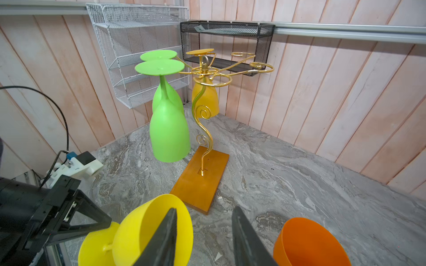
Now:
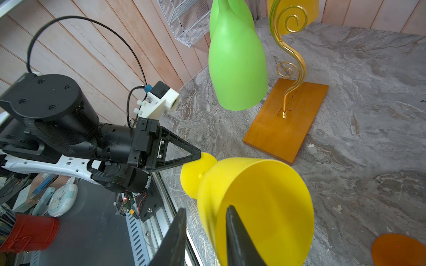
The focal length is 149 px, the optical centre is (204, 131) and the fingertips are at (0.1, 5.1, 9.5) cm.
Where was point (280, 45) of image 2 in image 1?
[198, 123]
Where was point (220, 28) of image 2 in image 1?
[161, 106]
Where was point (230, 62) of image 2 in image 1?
[166, 128]
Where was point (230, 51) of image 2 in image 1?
[167, 122]
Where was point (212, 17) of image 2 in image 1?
[155, 98]
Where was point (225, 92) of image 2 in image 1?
[161, 148]
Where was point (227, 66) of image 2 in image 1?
[164, 130]
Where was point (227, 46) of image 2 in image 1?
[165, 118]
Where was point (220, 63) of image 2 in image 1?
[160, 128]
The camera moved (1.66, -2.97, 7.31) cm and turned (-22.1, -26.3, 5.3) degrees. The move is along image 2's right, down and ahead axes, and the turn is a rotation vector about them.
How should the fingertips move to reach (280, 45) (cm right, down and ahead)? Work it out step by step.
Same point in image 1: (198, 123)
Lens distortion: small
Corrected for the turn = (198, 123) rotated by (22.1, 26.3, -5.3) degrees = (271, 53)
Parallax in x = 271 - 280 = -9 px, too small to triangulate
Estimated depth: about 24.6 cm
Right of the camera: about 12.7 cm
Down from the camera: about -13.3 cm
From the fingertips = (right, down, depth) - fingertips = (12.7, -13.3, 24.6) - (0.1, 5.1, 9.5) = (12.6, -18.4, 15.1) cm
Would the fingertips close on that exact spot? no
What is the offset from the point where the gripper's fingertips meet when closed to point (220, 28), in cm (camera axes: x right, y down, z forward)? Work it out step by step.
Same point in image 1: (161, 106)
Lens distortion: small, but non-square pixels can throw off triangulation
Estimated depth: about 17.2 cm
Right of the camera: about 1.8 cm
Down from the camera: about -11.1 cm
From the fingertips = (right, down, depth) - fingertips = (1.8, -11.1, 17.2) - (0.1, 5.1, 9.5) = (1.7, -16.2, 7.7) cm
Would the fingertips close on that exact spot? no
